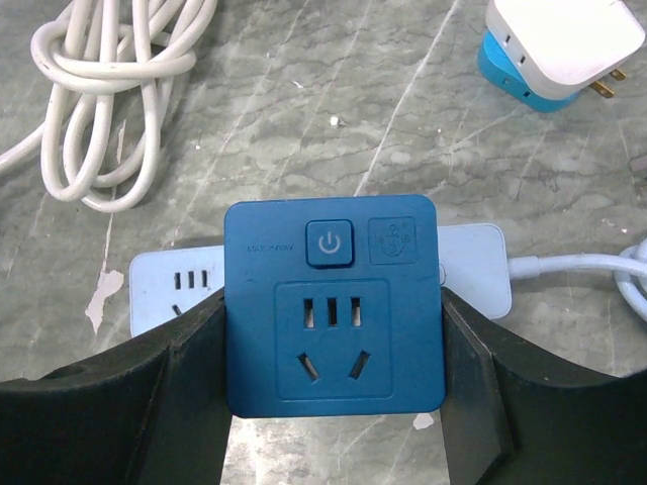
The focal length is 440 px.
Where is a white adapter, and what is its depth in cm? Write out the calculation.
Position in the image: (567, 40)
Endpoints: (503, 50), (636, 50)
Size in pixels = 636 - 503 = 133 px
Real size ≈ 6.0 cm
Distance from the camera = focal length * real size / size in pixels = 440 * 6.0 / 133 = 19.8 cm
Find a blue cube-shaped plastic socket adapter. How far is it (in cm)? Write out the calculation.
Position in the image: (332, 292)
Endpoints: (328, 198), (337, 414)
Size in pixels = sqrt((337 - 328)^2 + (414 - 198)^2) = 216 px
Real size ≈ 5.6 cm
Distance from the camera = focal length * real size / size in pixels = 440 * 5.6 / 216 = 11.4 cm
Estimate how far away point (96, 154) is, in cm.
20.7
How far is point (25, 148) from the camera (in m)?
0.224
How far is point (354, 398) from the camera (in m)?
0.113
